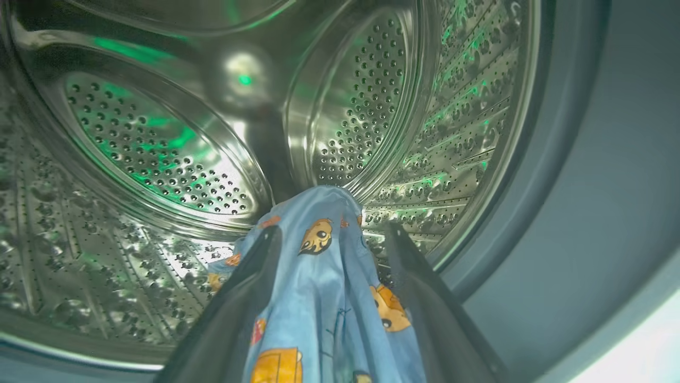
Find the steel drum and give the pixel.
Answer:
(159,159)

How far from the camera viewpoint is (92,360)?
0.472ft
